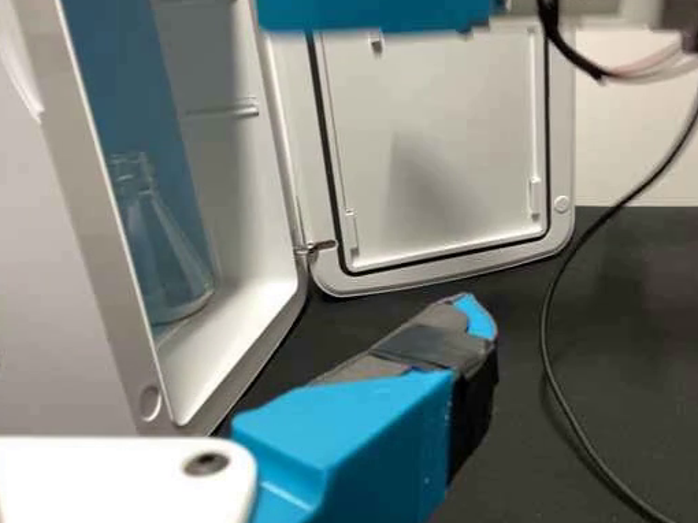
**Question:** In three-dimensional space, how far apart are pixel (x=278, y=70) and pixel (x=538, y=103) in mm?
**Answer:** 233 mm

**Question:** Tell me the distance between the camera and pixel (x=278, y=70). I need it in mm.
**Answer:** 494 mm

**Question:** Please estimate how far pixel (x=4, y=138) lies from pixel (x=137, y=389). I need it in mm.
**Answer:** 136 mm

**Question:** Tell me the distance between the camera and pixel (x=137, y=389). I need it in mm.
**Answer:** 327 mm

**Question:** Which is the more faraway one, pixel (x=56, y=121) or pixel (x=538, y=103)?
**Answer:** pixel (x=538, y=103)

